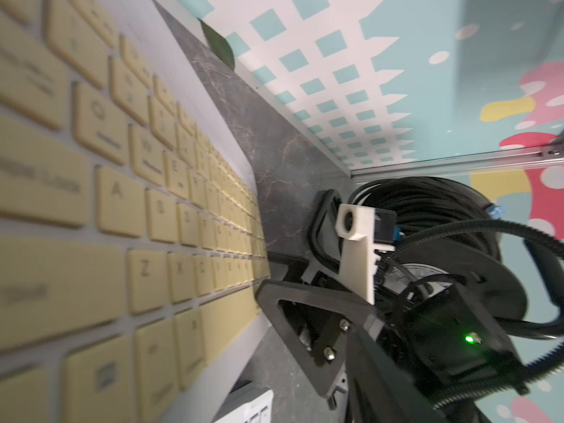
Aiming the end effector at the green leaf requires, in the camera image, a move up.
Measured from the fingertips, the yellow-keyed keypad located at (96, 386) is two inches away.
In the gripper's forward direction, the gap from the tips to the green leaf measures ten inches.
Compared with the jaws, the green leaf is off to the left.
